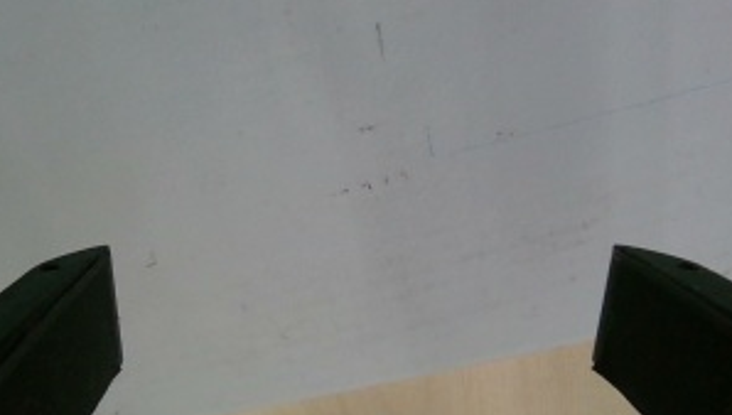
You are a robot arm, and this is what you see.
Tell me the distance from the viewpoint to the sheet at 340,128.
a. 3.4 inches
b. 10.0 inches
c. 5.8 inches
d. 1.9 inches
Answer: b. 10.0 inches
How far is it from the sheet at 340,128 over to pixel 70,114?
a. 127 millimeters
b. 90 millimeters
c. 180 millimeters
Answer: a. 127 millimeters
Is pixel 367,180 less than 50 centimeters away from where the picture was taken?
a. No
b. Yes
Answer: b. Yes
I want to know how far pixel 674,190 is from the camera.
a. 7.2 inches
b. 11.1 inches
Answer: b. 11.1 inches
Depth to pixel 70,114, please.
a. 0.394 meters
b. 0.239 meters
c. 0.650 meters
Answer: b. 0.239 meters
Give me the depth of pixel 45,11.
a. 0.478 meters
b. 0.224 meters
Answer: b. 0.224 meters
